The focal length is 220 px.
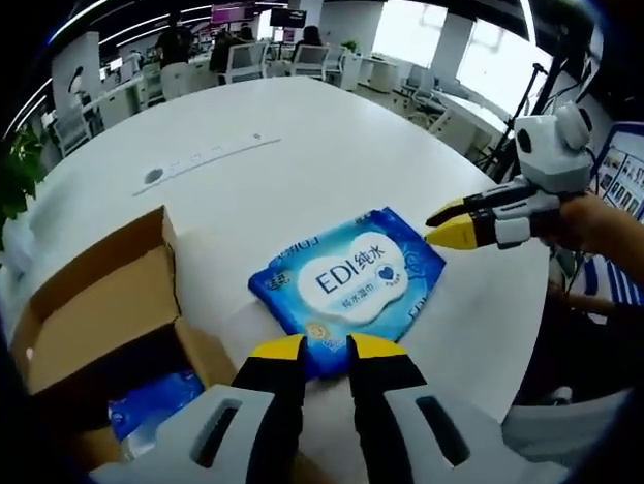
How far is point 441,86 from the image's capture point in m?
2.686

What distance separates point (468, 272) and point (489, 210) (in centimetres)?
14.6

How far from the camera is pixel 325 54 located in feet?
6.924

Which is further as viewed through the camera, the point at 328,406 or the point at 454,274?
the point at 454,274

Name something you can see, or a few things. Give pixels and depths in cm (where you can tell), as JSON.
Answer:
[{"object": "cardboard box", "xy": [94, 313]}, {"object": "blue wipes pack", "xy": [347, 285], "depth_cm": 18.1}, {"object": "white worktop", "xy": [301, 148], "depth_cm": 36.9}]

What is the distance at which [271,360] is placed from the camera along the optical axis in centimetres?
7.5

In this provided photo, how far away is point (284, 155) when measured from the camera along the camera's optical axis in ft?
1.145

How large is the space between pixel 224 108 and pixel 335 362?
637 millimetres

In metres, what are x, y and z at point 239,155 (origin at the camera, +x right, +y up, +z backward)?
(-0.143, 0.148, -0.338)

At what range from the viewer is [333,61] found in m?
2.728

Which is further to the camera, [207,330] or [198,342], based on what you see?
[207,330]

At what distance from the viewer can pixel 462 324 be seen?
0.204m

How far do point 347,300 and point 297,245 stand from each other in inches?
2.58

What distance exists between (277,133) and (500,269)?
1.561 ft

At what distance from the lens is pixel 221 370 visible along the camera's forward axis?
0.108 meters

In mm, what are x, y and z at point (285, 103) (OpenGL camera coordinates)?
(-104, 383, -518)

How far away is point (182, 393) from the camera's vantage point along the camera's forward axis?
0.321 feet

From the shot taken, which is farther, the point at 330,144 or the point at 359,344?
the point at 330,144
